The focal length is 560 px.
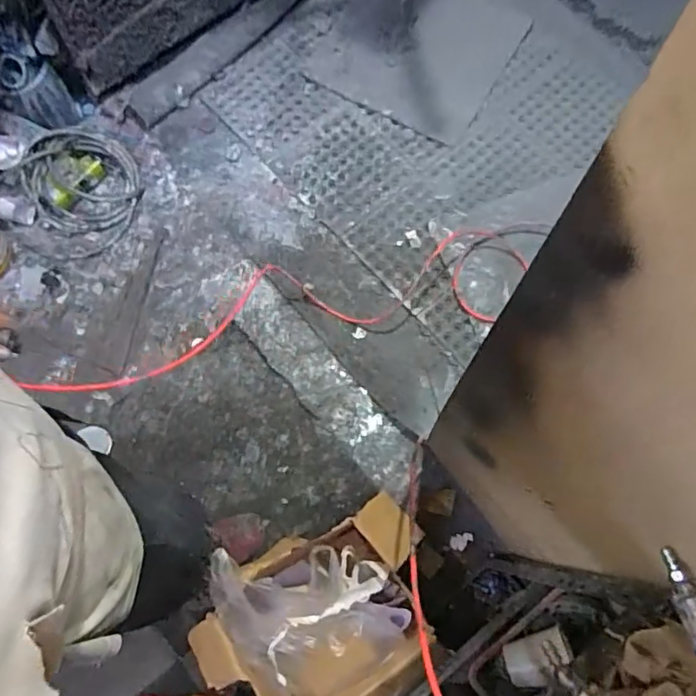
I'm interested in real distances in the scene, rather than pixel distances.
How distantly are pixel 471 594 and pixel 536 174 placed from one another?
3.868 ft

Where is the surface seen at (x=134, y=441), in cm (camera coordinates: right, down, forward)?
(-55.3, 24.9, 141.0)

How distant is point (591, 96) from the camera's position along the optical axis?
1.81 metres

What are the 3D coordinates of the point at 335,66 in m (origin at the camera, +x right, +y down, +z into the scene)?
(-0.043, -0.827, 1.797)

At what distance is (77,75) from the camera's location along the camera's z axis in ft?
5.59

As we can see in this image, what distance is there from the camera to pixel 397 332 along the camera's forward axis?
1.53 metres

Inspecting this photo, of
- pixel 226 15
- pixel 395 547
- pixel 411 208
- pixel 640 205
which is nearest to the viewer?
pixel 640 205

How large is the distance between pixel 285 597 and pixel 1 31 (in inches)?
61.36

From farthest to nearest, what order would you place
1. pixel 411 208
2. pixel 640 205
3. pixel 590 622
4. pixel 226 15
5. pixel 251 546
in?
1. pixel 226 15
2. pixel 411 208
3. pixel 251 546
4. pixel 590 622
5. pixel 640 205

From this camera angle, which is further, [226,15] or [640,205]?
[226,15]

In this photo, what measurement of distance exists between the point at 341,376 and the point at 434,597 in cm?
59.3

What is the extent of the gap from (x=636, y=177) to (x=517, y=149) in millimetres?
1506

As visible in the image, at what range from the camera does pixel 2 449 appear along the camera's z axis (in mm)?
331

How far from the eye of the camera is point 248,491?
1.39 metres

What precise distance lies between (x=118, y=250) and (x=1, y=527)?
1483 mm

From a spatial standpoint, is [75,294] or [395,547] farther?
[75,294]

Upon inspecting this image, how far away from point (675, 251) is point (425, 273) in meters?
1.23

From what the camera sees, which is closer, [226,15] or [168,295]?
[168,295]

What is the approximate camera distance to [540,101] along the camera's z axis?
1823 millimetres

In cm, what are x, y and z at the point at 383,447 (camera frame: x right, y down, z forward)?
(8.8, 26.3, 141.6)

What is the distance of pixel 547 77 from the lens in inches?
72.70

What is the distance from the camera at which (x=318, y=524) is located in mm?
1351

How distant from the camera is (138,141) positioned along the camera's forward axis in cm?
175.2
